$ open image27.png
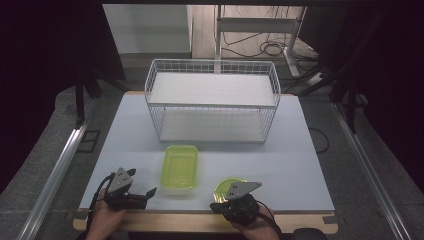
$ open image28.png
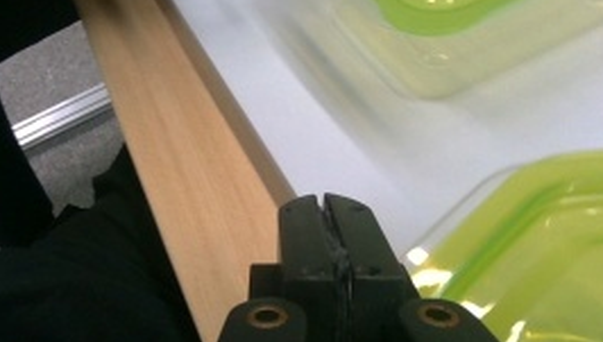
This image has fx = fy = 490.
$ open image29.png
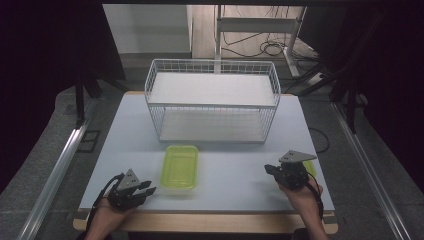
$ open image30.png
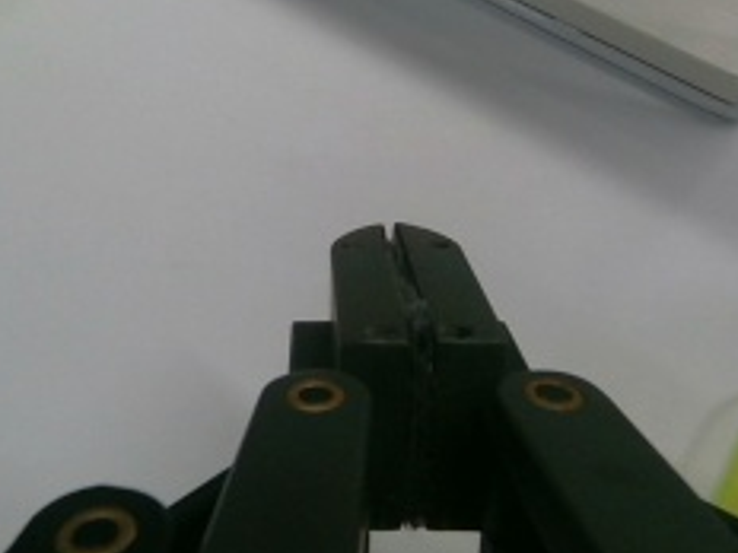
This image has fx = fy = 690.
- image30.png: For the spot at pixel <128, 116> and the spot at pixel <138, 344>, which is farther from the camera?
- The spot at pixel <128, 116>
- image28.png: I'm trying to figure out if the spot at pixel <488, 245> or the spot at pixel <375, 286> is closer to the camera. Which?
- The spot at pixel <375, 286>
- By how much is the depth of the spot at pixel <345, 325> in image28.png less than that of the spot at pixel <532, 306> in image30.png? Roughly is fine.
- 4 inches
